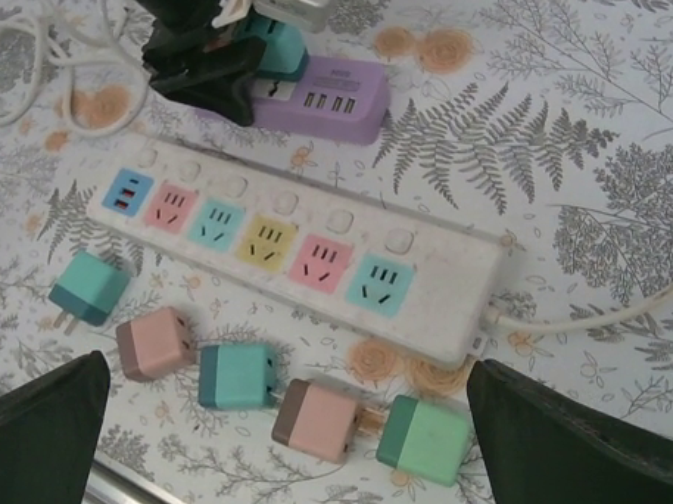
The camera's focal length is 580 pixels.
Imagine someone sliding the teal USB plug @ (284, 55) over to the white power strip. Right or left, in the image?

right

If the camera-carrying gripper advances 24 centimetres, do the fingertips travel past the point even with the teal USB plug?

no

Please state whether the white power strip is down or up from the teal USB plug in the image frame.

down

